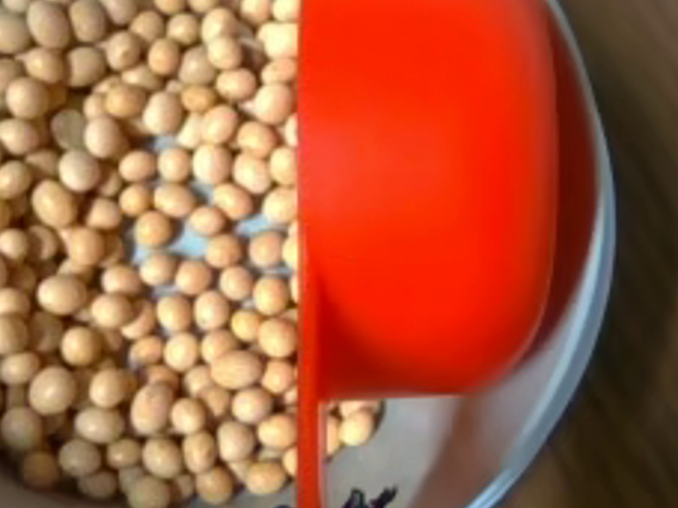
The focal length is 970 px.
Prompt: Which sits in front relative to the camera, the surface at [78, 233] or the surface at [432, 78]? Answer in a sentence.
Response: From the camera's viewpoint, the closer of the surface at [78, 233] and the surface at [432, 78] is the surface at [432, 78].

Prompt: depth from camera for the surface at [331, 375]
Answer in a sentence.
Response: Along the camera's viewing axis, the surface at [331, 375] is 11.1 cm out.

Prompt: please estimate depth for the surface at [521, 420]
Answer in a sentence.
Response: In this image, the depth of the surface at [521, 420] is roughly 13.1 cm.

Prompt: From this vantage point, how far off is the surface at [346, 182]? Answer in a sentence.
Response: The surface at [346, 182] has a depth from the camera of 10.3 cm.

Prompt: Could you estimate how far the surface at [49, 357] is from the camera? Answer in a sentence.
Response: The z-distance from the camera to the surface at [49, 357] is 15.5 cm.

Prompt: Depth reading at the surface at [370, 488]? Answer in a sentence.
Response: Looking through the camera, the surface at [370, 488] is about 15.0 cm away.

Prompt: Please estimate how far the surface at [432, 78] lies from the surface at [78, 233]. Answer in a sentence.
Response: The distance of the surface at [432, 78] from the surface at [78, 233] is about 7.6 cm.

